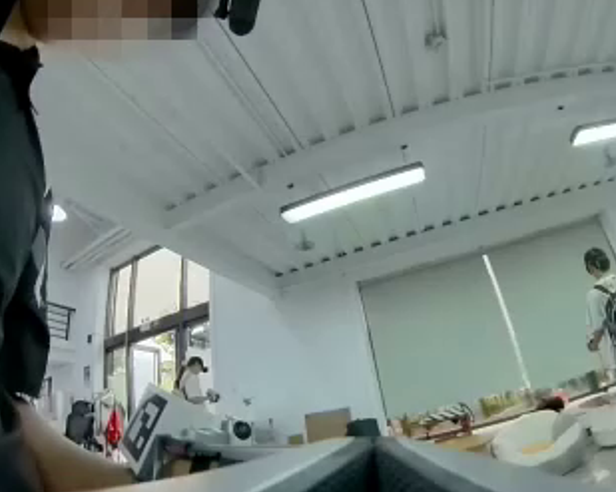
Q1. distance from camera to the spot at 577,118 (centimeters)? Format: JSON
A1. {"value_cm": 194.0}

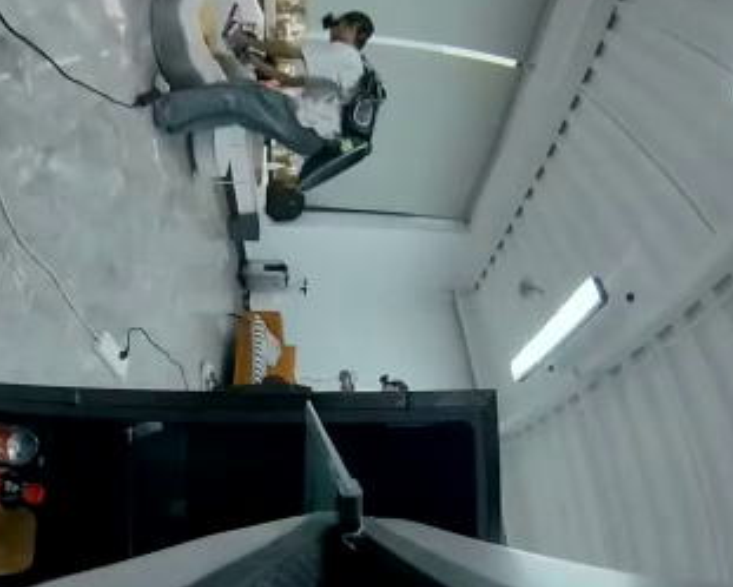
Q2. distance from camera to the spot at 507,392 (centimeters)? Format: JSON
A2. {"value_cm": 347.5}

